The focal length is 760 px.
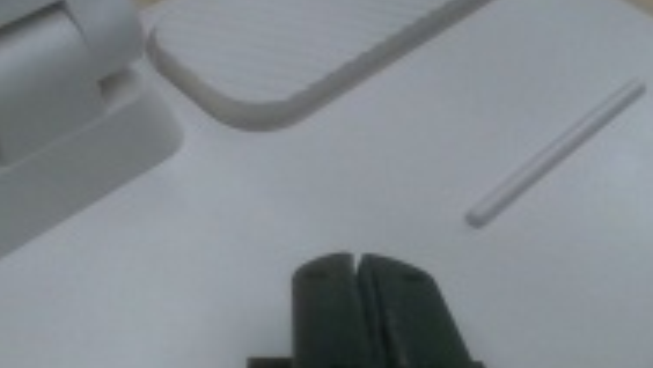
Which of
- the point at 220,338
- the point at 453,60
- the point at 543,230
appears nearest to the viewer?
the point at 220,338

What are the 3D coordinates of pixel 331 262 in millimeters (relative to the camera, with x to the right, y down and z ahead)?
(1, 10, 97)

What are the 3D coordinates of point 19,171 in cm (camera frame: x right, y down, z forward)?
(-4.8, -0.2, 11.7)

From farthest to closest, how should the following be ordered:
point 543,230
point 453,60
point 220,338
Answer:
point 453,60, point 543,230, point 220,338

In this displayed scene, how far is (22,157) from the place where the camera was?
116 mm

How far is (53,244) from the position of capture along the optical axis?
0.122 meters

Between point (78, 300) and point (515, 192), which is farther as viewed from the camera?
point (515, 192)

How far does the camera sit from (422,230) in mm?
132

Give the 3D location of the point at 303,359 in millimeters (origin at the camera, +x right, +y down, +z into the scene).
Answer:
(-2, 18, 77)

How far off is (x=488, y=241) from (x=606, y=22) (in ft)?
0.232

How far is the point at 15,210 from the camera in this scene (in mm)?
119

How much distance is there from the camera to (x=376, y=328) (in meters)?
0.087

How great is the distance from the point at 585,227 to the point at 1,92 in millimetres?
99

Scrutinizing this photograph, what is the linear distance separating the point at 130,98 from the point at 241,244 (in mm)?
31

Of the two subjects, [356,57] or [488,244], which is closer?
[488,244]

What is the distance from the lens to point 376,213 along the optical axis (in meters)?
0.133

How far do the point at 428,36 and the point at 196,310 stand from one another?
0.081 meters

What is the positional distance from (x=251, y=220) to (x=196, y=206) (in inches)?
0.39

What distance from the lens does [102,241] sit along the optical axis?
0.406ft

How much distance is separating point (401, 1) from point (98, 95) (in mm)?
73

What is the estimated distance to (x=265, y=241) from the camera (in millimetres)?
127

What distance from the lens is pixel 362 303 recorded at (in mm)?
91
